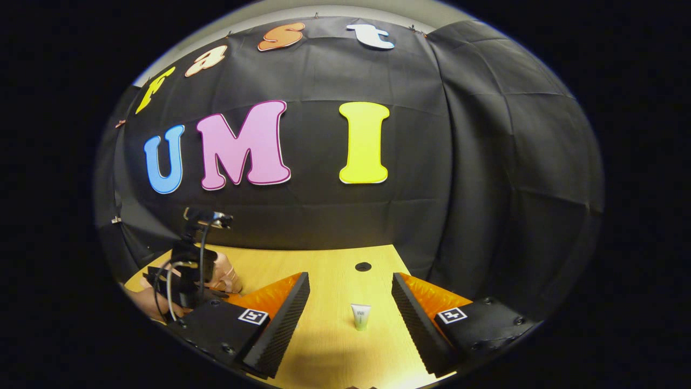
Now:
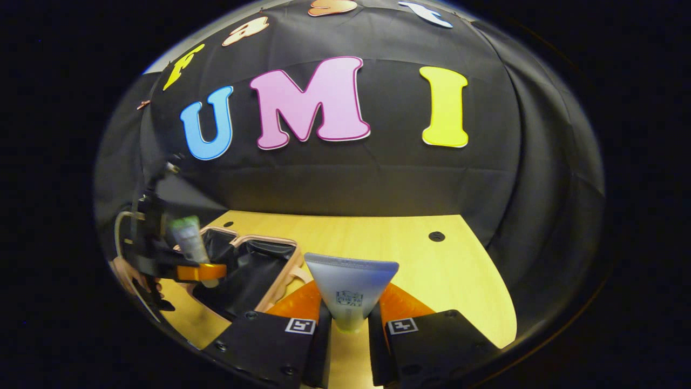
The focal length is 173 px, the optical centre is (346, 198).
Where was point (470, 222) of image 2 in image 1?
[401, 251]
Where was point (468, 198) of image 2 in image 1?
[397, 227]
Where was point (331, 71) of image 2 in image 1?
[259, 117]
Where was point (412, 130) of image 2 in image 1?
[331, 170]
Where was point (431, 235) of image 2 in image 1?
[357, 266]
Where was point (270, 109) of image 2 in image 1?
[210, 153]
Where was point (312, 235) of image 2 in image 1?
[251, 268]
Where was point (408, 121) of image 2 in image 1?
[328, 161]
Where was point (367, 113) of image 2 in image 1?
[290, 157]
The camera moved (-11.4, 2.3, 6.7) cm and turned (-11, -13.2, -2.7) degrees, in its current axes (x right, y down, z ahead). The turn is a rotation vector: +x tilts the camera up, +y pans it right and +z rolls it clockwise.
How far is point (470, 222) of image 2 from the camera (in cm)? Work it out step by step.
In image 1: (401, 251)
Lens distortion: too large to triangulate
Depth ≈ 58.7 cm
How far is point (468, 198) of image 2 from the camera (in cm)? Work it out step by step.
In image 1: (397, 227)
Lens distortion: too large to triangulate
Depth ≈ 53.9 cm
